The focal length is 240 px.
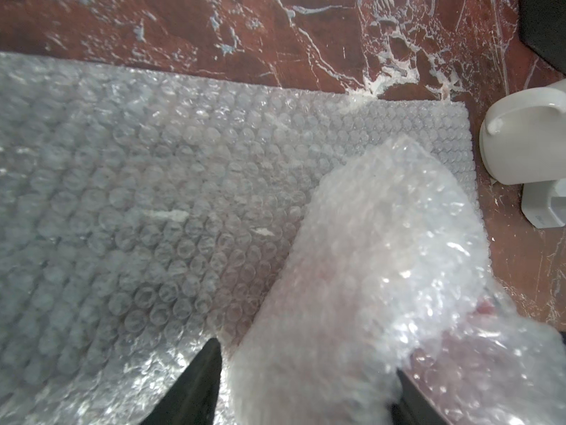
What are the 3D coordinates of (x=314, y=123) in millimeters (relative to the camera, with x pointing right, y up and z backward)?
(22, 59, -167)

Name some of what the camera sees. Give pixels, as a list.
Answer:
- wrapped mug [373, 258]

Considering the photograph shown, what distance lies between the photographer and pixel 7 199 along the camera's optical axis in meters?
0.102

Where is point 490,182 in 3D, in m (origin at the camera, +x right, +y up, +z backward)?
(0.232, 0.031, -0.259)

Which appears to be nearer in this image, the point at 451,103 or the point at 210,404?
the point at 210,404

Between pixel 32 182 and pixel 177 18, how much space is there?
106 mm

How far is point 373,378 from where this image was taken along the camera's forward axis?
0.063 m

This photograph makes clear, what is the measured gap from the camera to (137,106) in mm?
123

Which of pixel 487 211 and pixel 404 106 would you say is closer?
pixel 404 106

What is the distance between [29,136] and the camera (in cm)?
10.6

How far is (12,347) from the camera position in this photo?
10.1 centimetres

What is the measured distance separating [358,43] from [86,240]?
0.220 metres

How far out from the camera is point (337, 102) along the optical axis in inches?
6.95

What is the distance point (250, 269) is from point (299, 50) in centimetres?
14.3

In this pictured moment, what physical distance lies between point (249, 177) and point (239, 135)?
2.4 cm

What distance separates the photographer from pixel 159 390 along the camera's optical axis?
12.0 centimetres

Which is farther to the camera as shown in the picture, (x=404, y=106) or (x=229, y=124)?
(x=404, y=106)

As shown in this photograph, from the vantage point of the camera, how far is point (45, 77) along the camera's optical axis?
0.110 m
